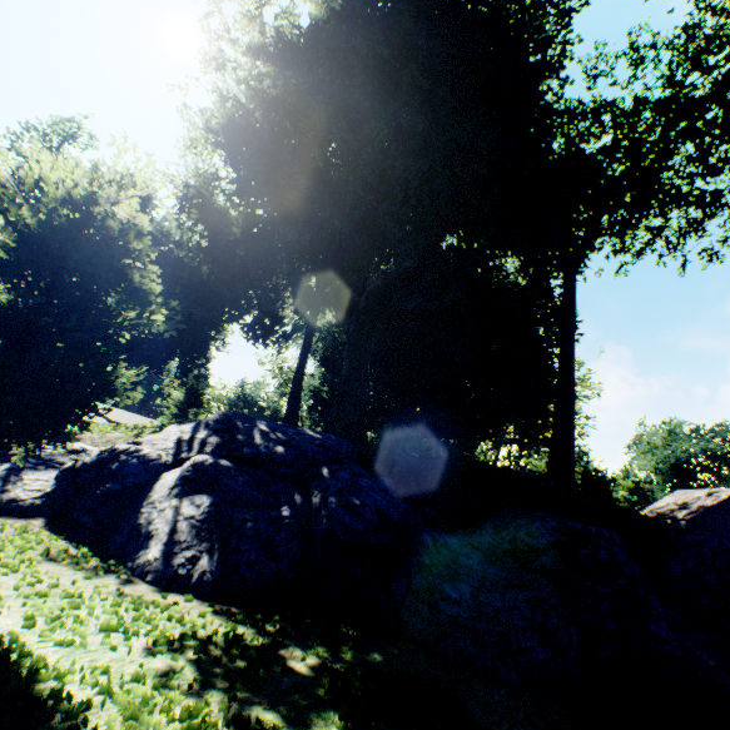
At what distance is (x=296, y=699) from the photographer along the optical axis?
3520 mm

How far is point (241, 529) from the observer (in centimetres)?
648

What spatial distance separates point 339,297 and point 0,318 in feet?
80.4

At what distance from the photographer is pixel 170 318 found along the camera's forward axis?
121ft

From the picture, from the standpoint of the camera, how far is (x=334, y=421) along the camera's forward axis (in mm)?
24406

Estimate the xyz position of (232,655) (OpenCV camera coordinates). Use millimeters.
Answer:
(-1347, 2943, 4020)

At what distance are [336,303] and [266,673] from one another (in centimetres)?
2546

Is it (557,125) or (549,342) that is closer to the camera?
(557,125)

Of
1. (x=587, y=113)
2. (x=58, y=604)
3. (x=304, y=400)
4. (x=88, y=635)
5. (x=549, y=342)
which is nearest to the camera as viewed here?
(x=88, y=635)

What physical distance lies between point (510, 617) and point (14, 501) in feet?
29.2

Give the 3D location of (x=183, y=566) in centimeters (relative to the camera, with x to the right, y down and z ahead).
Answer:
(-262, 291, 572)

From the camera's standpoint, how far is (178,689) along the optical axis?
3.28 metres

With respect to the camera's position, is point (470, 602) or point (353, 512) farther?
point (353, 512)

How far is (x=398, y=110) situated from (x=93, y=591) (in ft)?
63.6

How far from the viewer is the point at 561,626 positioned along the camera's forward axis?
576 centimetres

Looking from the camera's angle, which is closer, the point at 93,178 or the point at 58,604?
the point at 58,604

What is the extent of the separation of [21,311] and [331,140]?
22885 millimetres

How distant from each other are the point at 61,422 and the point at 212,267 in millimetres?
26439

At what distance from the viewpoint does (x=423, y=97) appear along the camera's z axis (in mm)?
16509

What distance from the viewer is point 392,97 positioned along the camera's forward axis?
1865cm

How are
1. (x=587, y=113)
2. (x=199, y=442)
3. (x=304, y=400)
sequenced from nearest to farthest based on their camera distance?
(x=199, y=442)
(x=587, y=113)
(x=304, y=400)

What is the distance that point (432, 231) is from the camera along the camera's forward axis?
931 inches

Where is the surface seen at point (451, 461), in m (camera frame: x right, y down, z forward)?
(1.99, 2.23, 9.26)
